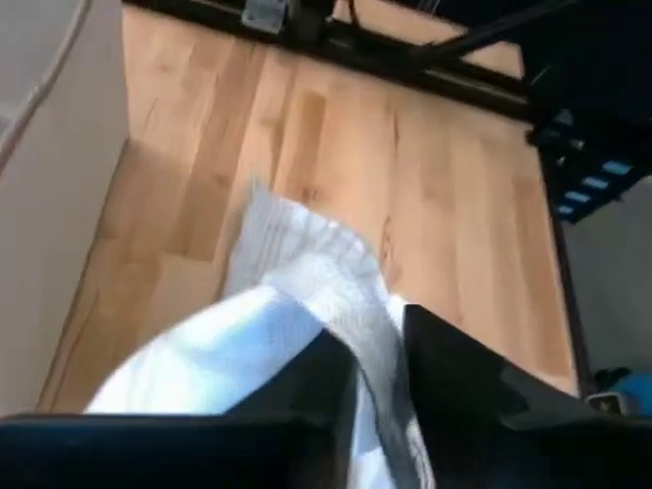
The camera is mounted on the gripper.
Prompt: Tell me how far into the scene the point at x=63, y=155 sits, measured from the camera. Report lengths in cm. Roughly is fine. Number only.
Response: 29

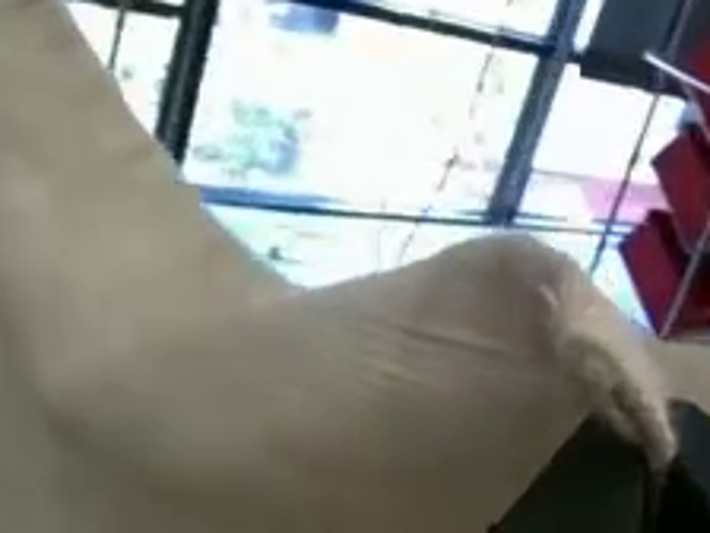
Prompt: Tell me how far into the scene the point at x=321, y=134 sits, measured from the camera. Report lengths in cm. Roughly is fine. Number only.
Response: 394

